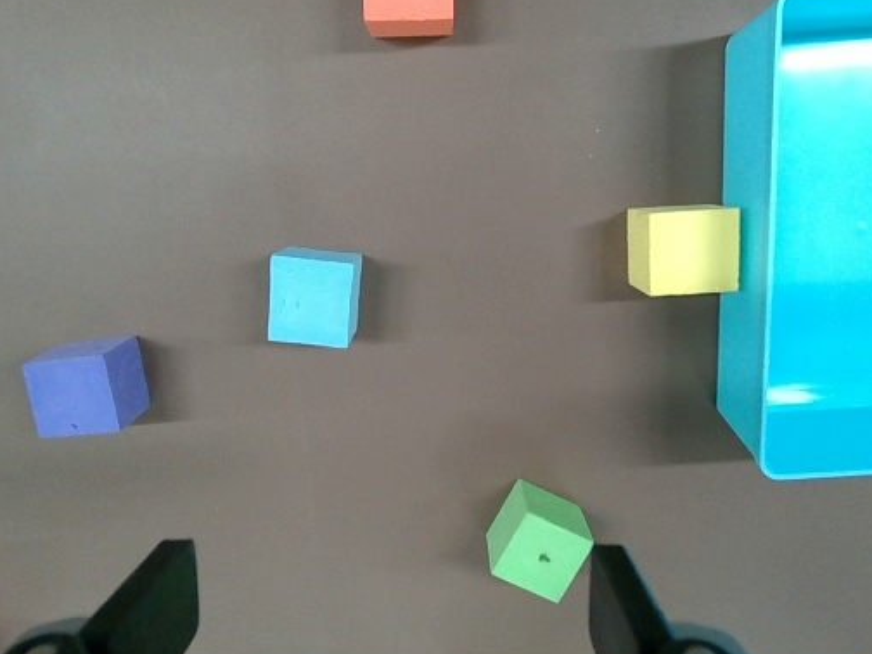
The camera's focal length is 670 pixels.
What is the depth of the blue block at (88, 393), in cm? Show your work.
Actual size ≈ 7.2 cm
Endpoints: (78, 343), (96, 433)
Size in pixels = sqrt((96 - 78)^2 + (433 - 343)^2) = 92 px
Distance from the camera = focal length * actual size / size in pixels = 670 * 7.2 / 92 = 52.4 cm
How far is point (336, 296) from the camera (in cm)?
47.8
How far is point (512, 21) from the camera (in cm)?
49.5
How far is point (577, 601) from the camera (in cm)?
59.7
